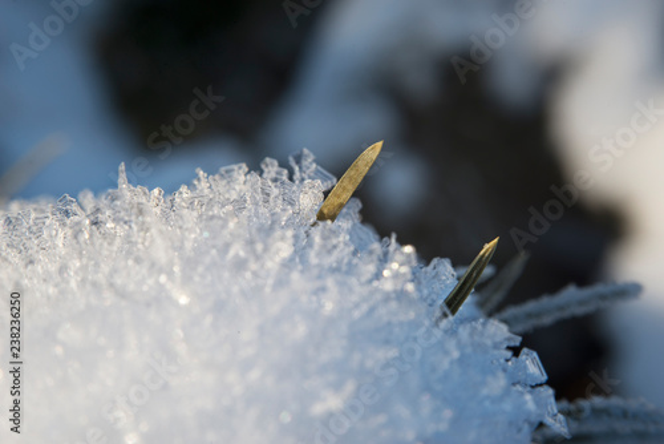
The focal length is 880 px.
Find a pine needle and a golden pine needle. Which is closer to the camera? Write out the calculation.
Pine needle: at (565, 305), depth ≈ 10.4 cm
Golden pine needle: at (348, 184), depth ≈ 8.3 cm
Depths: 8.3 < 10.4
Closer to the camera: golden pine needle
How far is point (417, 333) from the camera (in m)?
0.072
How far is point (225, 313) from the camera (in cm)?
7.0
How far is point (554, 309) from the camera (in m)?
0.103
